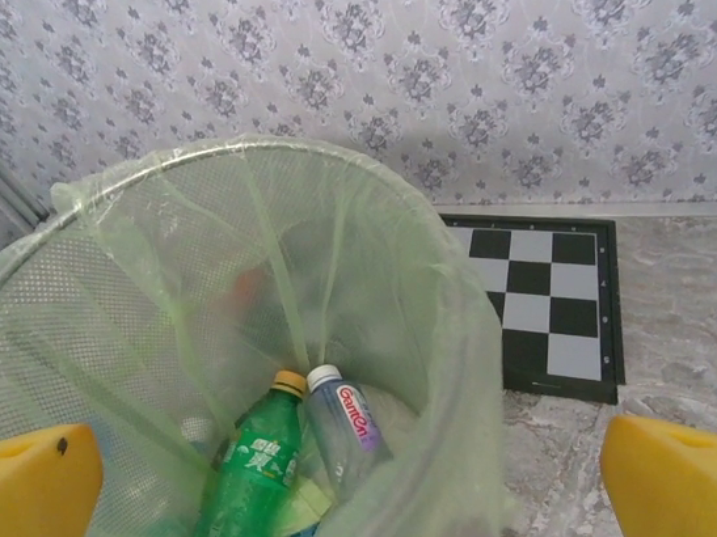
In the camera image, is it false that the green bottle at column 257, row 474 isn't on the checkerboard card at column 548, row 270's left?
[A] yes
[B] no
A
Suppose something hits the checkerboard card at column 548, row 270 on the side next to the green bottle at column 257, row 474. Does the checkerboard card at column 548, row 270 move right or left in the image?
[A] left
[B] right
B
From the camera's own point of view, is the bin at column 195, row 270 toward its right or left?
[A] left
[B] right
A
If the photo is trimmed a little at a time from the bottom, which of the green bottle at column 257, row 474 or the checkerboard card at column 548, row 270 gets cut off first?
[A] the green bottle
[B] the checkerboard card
A
